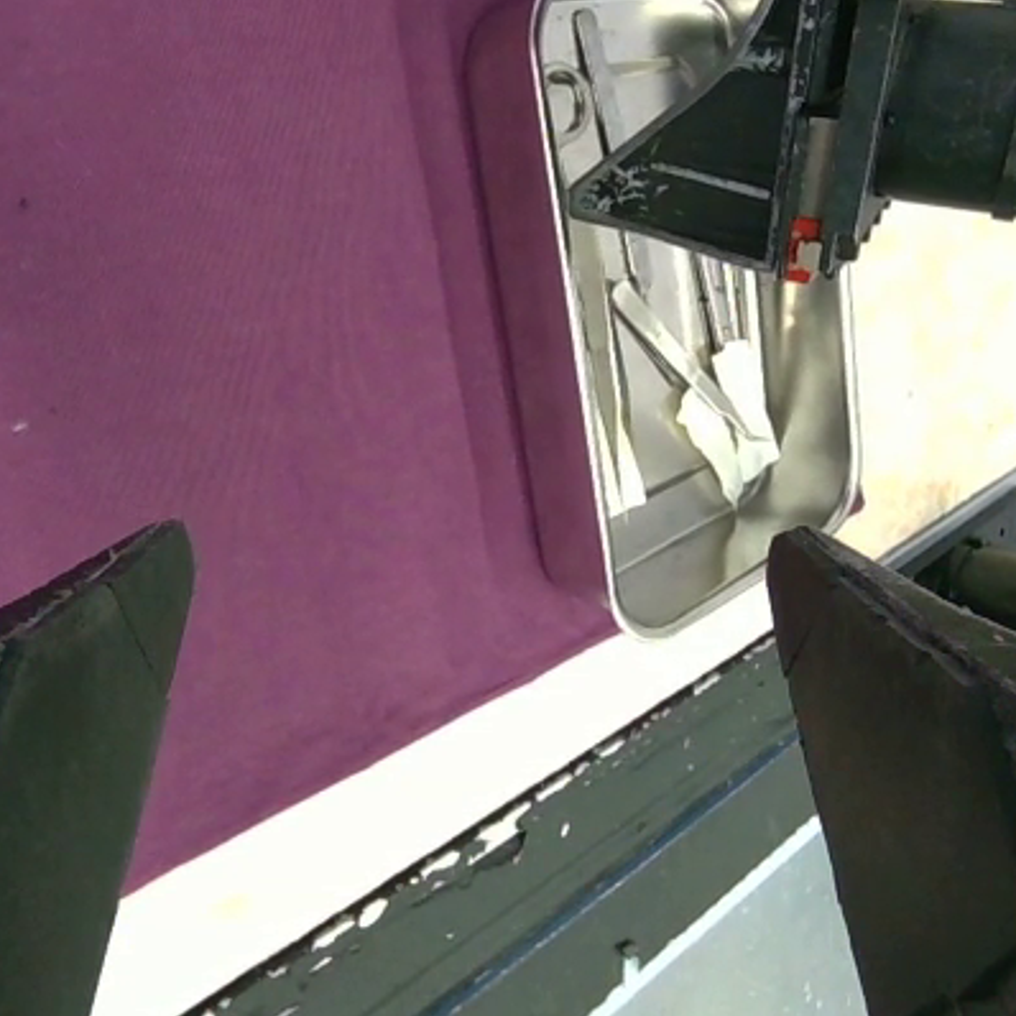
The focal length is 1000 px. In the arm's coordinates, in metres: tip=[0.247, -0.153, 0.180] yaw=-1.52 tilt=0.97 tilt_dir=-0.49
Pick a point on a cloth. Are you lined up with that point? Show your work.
Cloth: pixel (67, 225)
Going straight down, the gripper lands at: (136, 454)
Error right in the picture: about -0.018 m
Error up in the picture: about 0.063 m
Picture right, in the arm's axes = (cos(yaw), sin(yaw)) = (cos(-1.52), sin(-1.52)) = (0.051, -0.999)
Picture up, in the arm's axes = (-sin(yaw), cos(yaw)) = (0.999, 0.051)
Move = error right * picture right + error up * picture up = -0.018 * (0.051, -0.999) + 0.063 * (0.999, 0.051) = (0.062, 0.021) m
Target = tip + move = (0.247, -0.153) + (0.062, 0.021) = (0.309, -0.132) m
Distance to move = sqrt(0.062^2 + 0.021^2) = 0.065 m
Lined up (within 0.02 m)? 0.065 >= 0.02, so no
